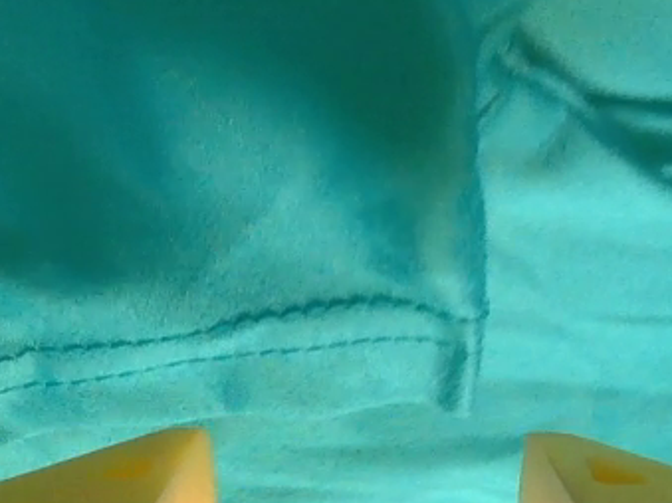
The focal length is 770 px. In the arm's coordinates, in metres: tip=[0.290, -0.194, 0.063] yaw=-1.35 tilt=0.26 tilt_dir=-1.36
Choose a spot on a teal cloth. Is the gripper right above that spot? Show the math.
Teal cloth: pixel (226, 74)
Where the gripper would land: (310, 296)
Error right in the image: about -0.010 m
Error up in the image: about 0.037 m
Image right, in the arm's axes = (cos(yaw), sin(yaw)) = (cos(-1.35), sin(-1.35)) = (0.219, -0.976)
Image up, in the arm's axes = (-sin(yaw), cos(yaw)) = (0.976, 0.219)
Move = error right * image right + error up * image up = -0.010 * (0.219, -0.976) + 0.037 * (0.976, 0.219) = (0.034, 0.018) m
New position = tip + move = (0.290, -0.194) + (0.034, 0.018) = (0.324, -0.176) m
Distance to move = sqrt(0.034^2 + 0.018^2) = 0.038 m
Lined up (within 0.02 m)? 0.038 >= 0.02, so no
